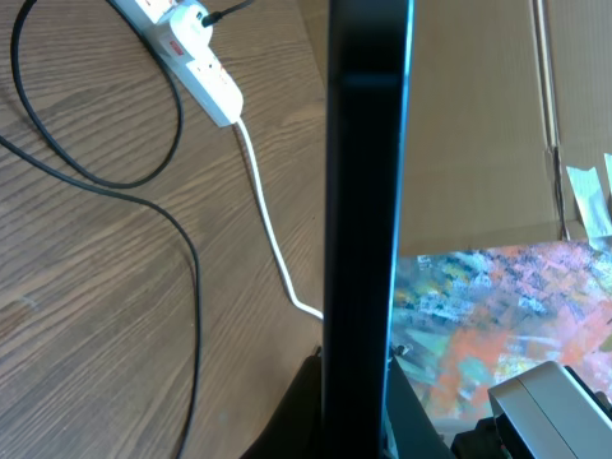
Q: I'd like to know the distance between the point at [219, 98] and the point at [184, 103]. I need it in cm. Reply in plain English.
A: In the real scene, the point at [219, 98] and the point at [184, 103] are separated by 4.5 cm, point to point.
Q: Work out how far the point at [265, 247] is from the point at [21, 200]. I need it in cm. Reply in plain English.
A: The straight-line distance between the point at [265, 247] and the point at [21, 200] is 33.9 cm.
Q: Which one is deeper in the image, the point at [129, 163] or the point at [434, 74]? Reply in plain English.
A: Of the pair the point at [434, 74] and the point at [129, 163], the one farther out is the point at [434, 74].
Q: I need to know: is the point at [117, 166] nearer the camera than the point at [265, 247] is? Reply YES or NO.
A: YES
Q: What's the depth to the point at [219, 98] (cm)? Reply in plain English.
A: The point at [219, 98] has a depth from the camera of 53.4 cm.
